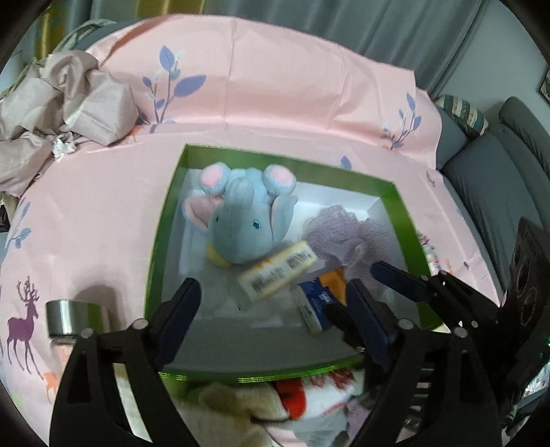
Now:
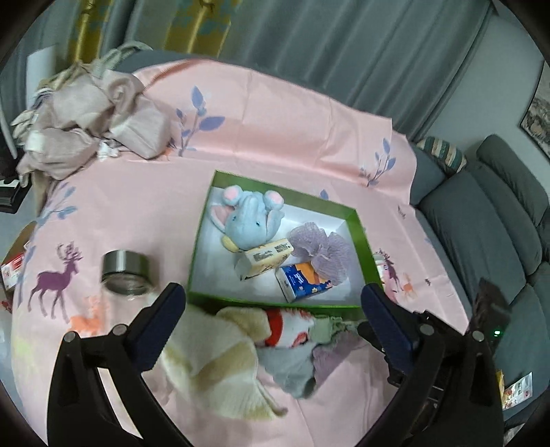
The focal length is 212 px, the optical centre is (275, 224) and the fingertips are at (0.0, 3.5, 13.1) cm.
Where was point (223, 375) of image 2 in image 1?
out of view
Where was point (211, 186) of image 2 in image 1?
[181, 169]
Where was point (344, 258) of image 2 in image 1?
[387, 257]
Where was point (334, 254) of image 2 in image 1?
[374, 253]
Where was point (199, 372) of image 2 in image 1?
out of view
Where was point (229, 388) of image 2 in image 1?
out of view
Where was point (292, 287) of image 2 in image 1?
[318, 317]
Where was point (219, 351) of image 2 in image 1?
out of view
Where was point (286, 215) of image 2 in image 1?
[301, 197]
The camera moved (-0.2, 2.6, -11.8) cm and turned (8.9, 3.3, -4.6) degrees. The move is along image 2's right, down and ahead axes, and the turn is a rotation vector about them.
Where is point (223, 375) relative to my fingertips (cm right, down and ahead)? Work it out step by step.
Same point in image 1: out of view, so can't triangulate
Estimated depth ≈ 15.4 cm
Right of the camera ≈ -4.9 cm
Down from the camera ≈ 13.9 cm
Offset = (right, down, depth) - fingertips = (-4.9, 13.9, 15.4) - (0.0, 3.5, 13.1) = (-4.9, 10.4, 2.3) cm
Between the fingers? no
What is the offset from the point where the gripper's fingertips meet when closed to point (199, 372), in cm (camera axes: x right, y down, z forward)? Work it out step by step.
Same point in image 1: out of view, so can't triangulate
Estimated depth ≈ 13.6 cm
Right of the camera ≈ -6.3 cm
Down from the camera ≈ 12.4 cm
Offset = (right, down, depth) - fingertips = (-6.3, 12.4, 13.6) - (0.0, 3.5, 13.1) = (-6.3, 8.9, 0.5) cm
Between the fingers? no
